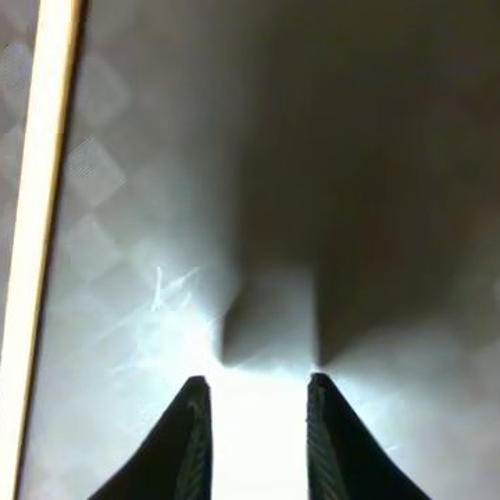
range to the thin wooden chopstick located at <13, 397> from gripper tips: 7.7 centimetres
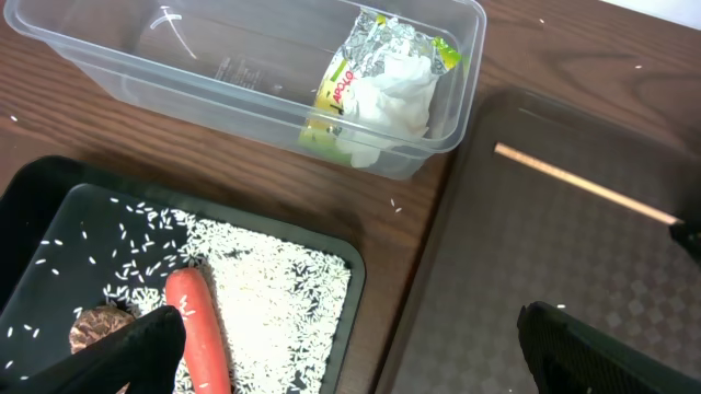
range to the black tray located at <59, 190> from gripper tips: 31.1 centimetres
